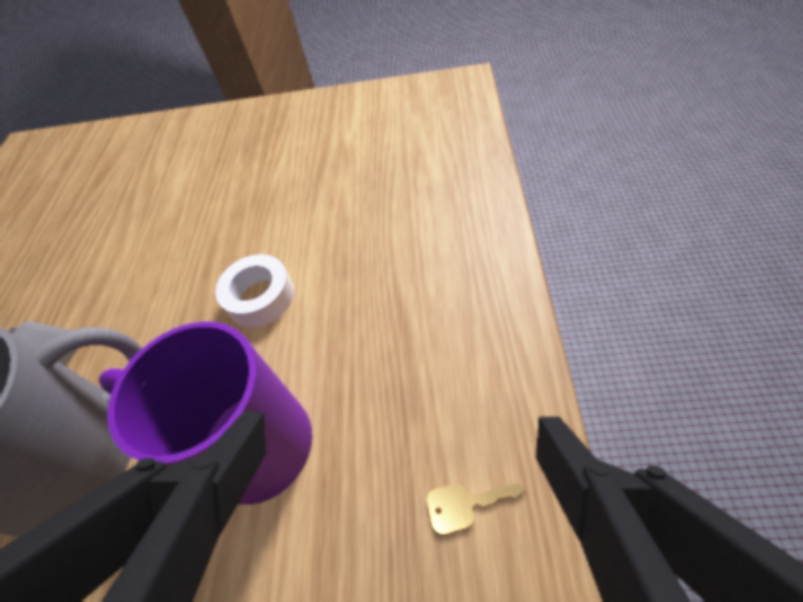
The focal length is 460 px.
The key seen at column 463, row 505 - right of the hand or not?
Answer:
Yep.
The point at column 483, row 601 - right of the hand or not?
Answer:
Yep.
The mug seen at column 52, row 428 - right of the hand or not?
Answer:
Nope.
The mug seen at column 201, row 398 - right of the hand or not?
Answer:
Nope.
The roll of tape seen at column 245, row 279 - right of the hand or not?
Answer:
Nope.
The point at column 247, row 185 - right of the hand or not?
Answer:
Nope.
